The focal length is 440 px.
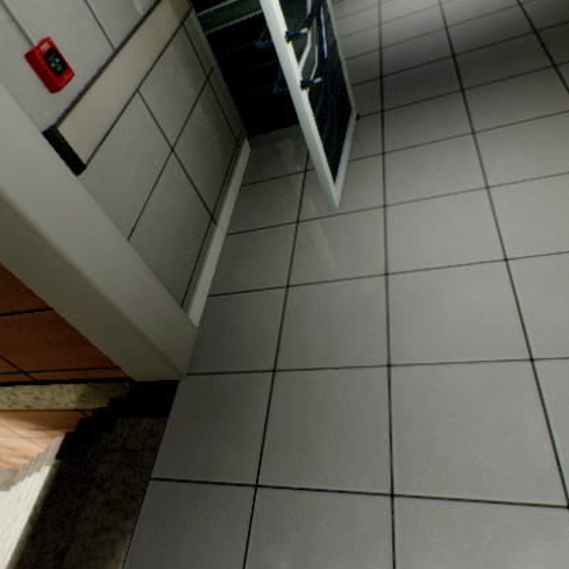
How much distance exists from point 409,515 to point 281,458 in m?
0.50

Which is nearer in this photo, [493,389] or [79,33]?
[493,389]

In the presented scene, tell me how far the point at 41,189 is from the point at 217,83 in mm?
1902

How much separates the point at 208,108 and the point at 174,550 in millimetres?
2456

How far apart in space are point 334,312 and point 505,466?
2.99 feet

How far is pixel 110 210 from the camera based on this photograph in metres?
1.79

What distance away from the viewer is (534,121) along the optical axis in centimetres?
250

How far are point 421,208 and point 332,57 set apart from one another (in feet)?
3.52

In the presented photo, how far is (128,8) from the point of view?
2.09 meters

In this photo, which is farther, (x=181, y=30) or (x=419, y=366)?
(x=181, y=30)

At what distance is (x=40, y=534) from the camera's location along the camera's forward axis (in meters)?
2.38

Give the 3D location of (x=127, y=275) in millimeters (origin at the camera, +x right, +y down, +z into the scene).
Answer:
(-667, -36, 1790)

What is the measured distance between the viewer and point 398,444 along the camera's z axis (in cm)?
160

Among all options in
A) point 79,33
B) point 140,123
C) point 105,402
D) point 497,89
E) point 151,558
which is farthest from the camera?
point 497,89

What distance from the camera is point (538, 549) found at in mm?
1294

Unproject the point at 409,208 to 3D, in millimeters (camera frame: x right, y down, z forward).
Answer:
(650, -398, 2374)

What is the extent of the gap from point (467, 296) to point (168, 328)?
1.34 meters

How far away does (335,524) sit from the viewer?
149cm

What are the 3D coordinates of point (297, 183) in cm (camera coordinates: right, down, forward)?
(7, -66, 287)

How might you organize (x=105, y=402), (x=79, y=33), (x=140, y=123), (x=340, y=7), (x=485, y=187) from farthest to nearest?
(x=340, y=7)
(x=105, y=402)
(x=485, y=187)
(x=140, y=123)
(x=79, y=33)

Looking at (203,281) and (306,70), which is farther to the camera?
(203,281)

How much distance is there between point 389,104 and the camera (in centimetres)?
312

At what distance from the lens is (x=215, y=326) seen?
7.45 feet
